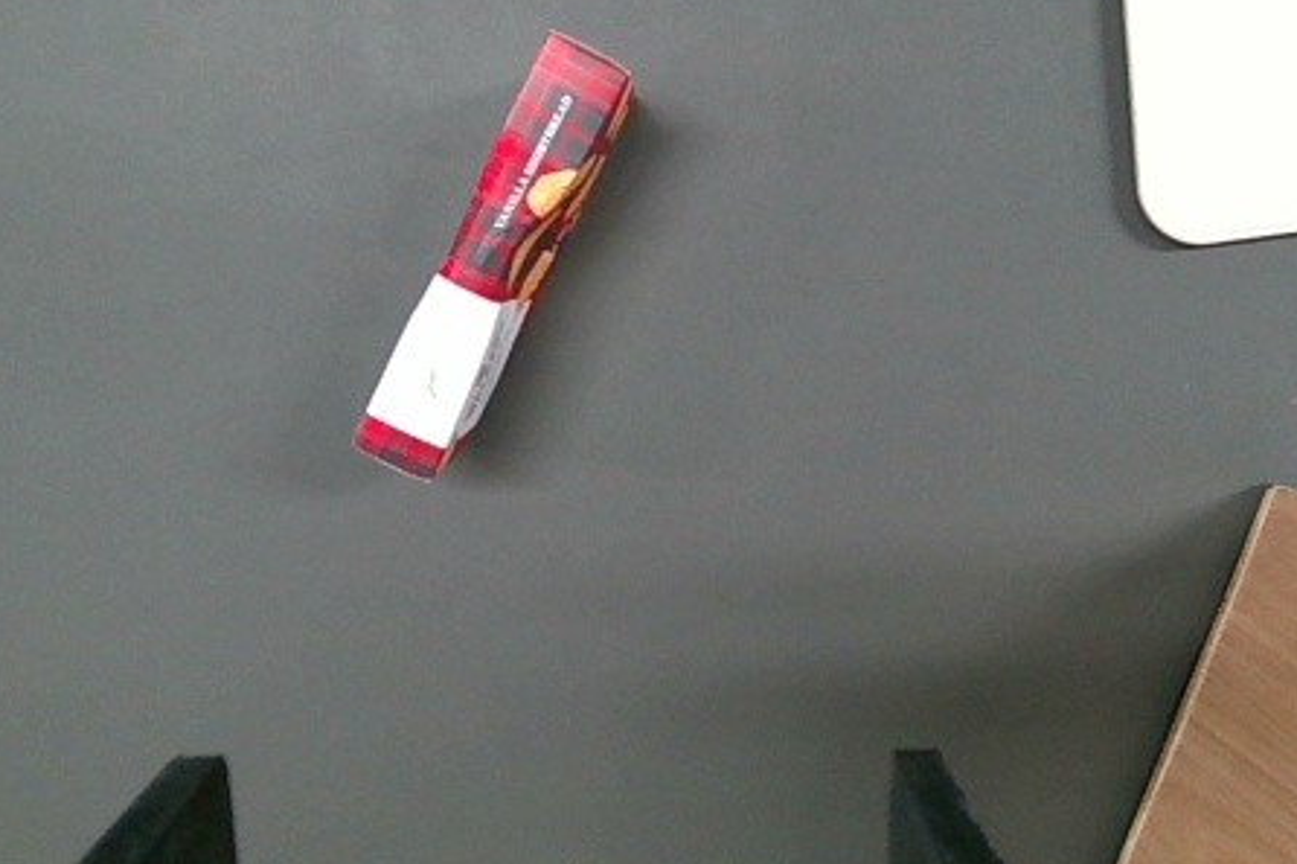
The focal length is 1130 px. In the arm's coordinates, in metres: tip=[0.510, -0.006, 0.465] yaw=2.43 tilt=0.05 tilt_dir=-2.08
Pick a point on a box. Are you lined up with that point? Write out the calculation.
Box: at (559, 129)
Going straight down, the gripper lands at: (618, 399)
Offset right in the picture: about -0.021 m
Offset up in the picture: about 0.132 m
Picture right, in the arm's axes = (cos(yaw), sin(yaw)) = (cos(2.43), sin(2.43)) = (-0.757, 0.653)
Picture up, in the arm's axes = (-sin(yaw), cos(yaw)) = (-0.653, -0.757)
Move = offset right * picture right + offset up * picture up = -0.021 * (-0.757, 0.653) + 0.132 * (-0.653, -0.757) = (-0.070, -0.114) m
Target = tip + move = (0.510, -0.006) + (-0.070, -0.114) = (0.440, -0.120) m
Distance to move = sqrt((-0.070)^2 + (-0.114)^2) = 0.134 m
Lined up (within 0.02 m)? 0.134 >= 0.02, so no
